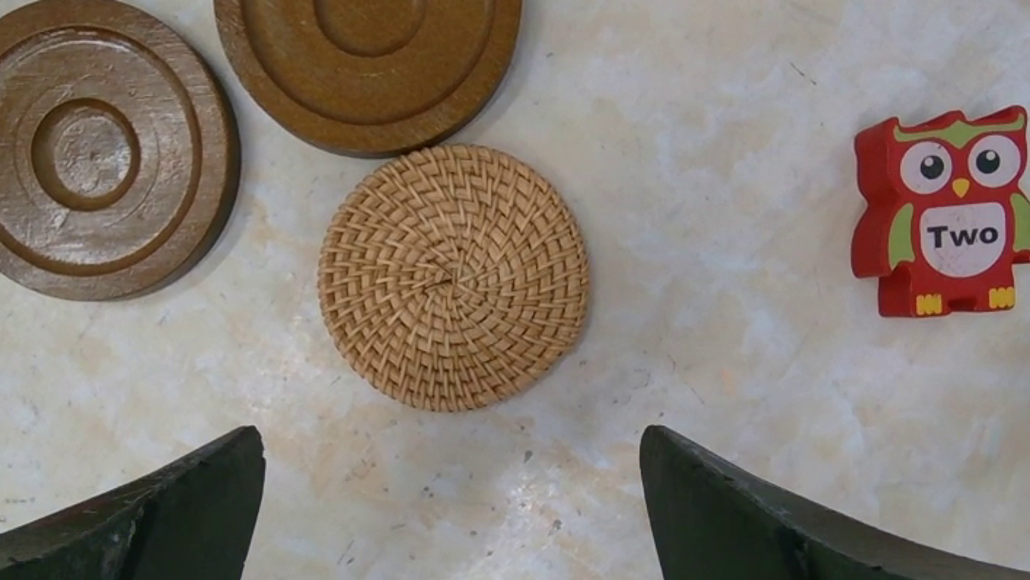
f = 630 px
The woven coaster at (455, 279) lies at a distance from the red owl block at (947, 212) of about 17.3 centimeters.
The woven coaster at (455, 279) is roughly 10.0 centimeters across.
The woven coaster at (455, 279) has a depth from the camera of 23.4 centimeters.
